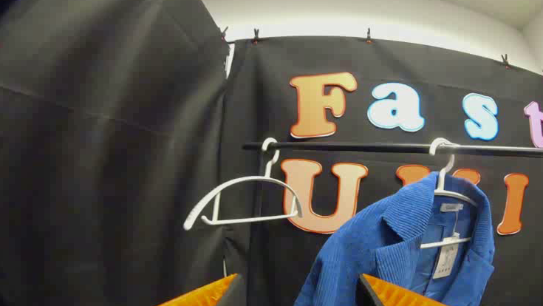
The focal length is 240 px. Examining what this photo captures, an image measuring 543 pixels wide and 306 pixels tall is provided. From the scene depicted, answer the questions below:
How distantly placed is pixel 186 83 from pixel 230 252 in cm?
78.8

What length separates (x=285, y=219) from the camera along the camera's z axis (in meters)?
0.90

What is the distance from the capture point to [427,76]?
2.557ft

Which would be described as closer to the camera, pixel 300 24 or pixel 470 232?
pixel 470 232

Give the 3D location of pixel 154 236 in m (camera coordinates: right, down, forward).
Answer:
(-0.374, 0.284, 0.632)

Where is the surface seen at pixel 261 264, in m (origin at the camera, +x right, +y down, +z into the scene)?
(-0.057, 0.532, 0.901)

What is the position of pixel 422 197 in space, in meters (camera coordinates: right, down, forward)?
(0.189, 0.063, 0.248)

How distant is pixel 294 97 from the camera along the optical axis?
95.1 cm

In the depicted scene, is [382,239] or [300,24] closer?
[382,239]

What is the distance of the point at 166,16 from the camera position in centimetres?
56.3

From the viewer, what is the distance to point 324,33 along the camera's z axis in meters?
1.02

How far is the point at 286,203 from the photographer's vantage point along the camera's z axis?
2.950ft

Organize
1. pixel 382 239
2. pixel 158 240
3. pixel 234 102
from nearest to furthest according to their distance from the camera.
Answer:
pixel 382 239 < pixel 158 240 < pixel 234 102

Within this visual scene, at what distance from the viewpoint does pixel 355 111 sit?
2.788 ft

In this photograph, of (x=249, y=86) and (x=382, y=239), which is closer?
(x=382, y=239)

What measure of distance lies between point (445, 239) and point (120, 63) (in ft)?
2.62

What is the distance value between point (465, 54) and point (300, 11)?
913 mm

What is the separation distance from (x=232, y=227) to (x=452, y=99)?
1096 millimetres

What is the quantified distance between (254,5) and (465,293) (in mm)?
1690

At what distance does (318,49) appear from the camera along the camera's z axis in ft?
3.21

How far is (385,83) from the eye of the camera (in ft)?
2.74

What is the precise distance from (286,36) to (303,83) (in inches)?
14.03

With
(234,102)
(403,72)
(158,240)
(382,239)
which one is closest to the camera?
(382,239)
